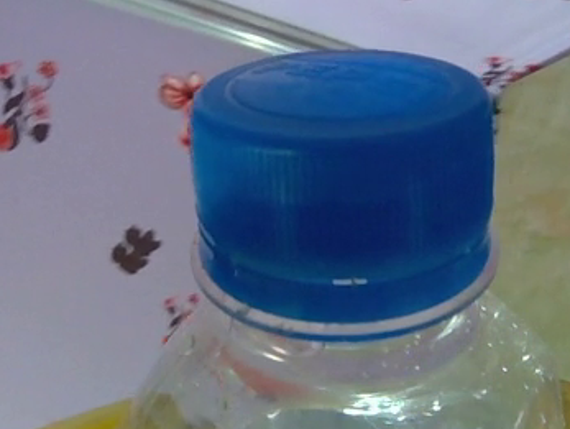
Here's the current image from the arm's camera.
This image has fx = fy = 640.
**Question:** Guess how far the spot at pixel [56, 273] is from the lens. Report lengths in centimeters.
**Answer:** 73.6 cm.

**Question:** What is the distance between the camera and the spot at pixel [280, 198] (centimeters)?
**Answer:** 8.1 cm.

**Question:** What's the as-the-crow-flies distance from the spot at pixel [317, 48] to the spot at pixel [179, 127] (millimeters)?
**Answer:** 202 mm.

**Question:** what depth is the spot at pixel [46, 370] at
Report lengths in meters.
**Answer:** 0.723 m.

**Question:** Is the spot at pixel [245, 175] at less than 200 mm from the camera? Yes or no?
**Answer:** Yes.

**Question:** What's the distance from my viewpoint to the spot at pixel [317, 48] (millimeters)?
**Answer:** 812 mm.

